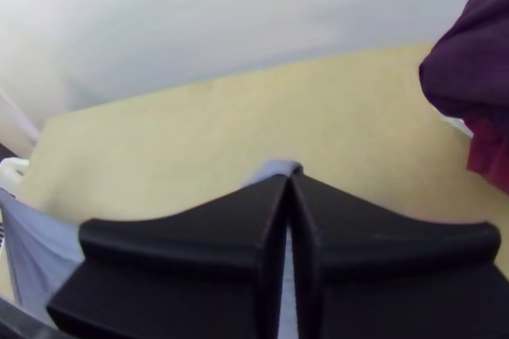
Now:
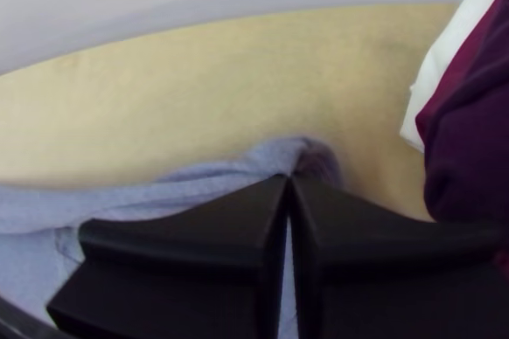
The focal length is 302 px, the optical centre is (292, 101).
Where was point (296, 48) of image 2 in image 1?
[371, 70]
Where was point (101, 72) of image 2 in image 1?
[234, 91]
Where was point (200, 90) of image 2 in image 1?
[310, 97]
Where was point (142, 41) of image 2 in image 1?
[266, 71]
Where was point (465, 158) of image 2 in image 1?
[429, 60]
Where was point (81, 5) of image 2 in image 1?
[209, 51]
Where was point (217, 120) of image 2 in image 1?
[321, 113]
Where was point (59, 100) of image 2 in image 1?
[196, 110]
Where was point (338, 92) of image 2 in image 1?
[397, 92]
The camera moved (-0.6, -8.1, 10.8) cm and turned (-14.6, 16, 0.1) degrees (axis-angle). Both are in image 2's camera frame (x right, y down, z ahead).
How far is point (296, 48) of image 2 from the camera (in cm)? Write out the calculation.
In image 1: (371, 70)
Lens distortion: small
Corrected for the turn = (371, 70) rotated by (14.6, -16, -0.1) degrees = (286, -10)
Parallax in y = -10 − 48 = -58 px
Pixels from centre = -10 − 101 = -111 px
Depth = (focal length × move down − pixels from centre × move ahead) ÷ parallax = (302 × (-8.1) − (-111) × 10.8) ÷ (-58) = (-2446.2 − (-1198.8)) ÷ (-58) = -1247.4 ÷ (-58) = 21.5 cm
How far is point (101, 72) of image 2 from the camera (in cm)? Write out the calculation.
In image 1: (234, 91)
Lens distortion: too large to triangulate
Depth ≈ 23.3 cm
